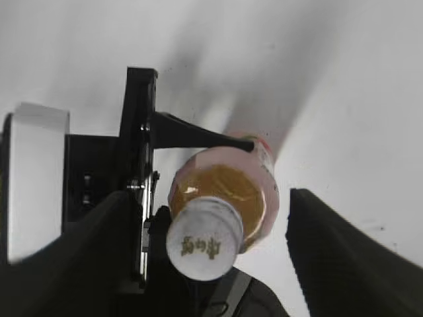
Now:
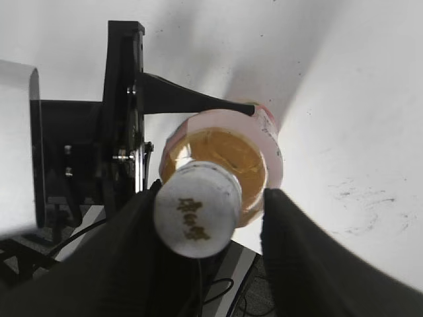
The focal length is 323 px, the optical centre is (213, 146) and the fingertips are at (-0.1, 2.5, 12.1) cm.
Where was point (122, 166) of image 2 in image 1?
[133, 194]
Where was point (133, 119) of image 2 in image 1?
[144, 152]
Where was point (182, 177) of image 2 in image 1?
[190, 210]
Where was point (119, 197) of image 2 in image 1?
[131, 223]
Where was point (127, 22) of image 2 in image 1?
[144, 69]
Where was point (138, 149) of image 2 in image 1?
[147, 178]
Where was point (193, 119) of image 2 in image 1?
[200, 155]
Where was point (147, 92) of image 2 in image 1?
[159, 129]
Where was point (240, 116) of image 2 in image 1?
[241, 153]
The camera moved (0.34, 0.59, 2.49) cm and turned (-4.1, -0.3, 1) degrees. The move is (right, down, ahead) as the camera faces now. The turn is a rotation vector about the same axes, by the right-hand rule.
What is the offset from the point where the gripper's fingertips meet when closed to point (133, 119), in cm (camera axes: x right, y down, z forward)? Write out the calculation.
Match in image 1: (144, 152)
Lens distortion: small, but there's too little parallax to triangulate reliably
Estimated depth ≈ 20.0 cm
Right of the camera = (x - centre x) × depth / focal length = (133 - 213) × 20.0 / 323 = -5.0 cm
Down from the camera = (y - centre y) × depth / focal length = (119 - 146) × 20.0 / 323 = -1.7 cm
From the fingertips = (right, down, depth) - fingertips = (-5.0, -1.7, 20.0) - (-0.1, 2.5, 12.1) = (-4.9, -4.2, 7.9) cm
If I closed now, would that point be between the fingertips? no
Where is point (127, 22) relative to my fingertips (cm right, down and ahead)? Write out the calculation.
Match in image 1: (144, 69)
Lens distortion: small
With the camera's turn undone = (144, 69) rotated by (4.1, 0.3, -1) degrees = (143, 45)
Shift in y = 45 - 22 = 23 px
Pixels from centre = 45 - 146 = -101 px
Depth = (focal length × move down - pixels from centre × move ahead) / shift = (323 × 0.59 - (-101) × 2.49) / 23 = (190.57 - (-251.49)) / 23 = 442.06 / 23 = 19.2 cm
Right of the camera = (x - centre x) × depth / focal length = (127 - 213) × 19.2 / 323 = -5.1 cm
Down from the camera = (y - centre y) × depth / focal length = (22 - 146) × 19.2 / 323 = -7.4 cm
From the fingertips = (right, down, depth) - fingertips = (-5.1, -7.4, 19.2) - (-0.1, 2.5, 12.1) = (-5.0, -9.9, 7.1) cm
If I closed now, would that point be between the fingertips? no
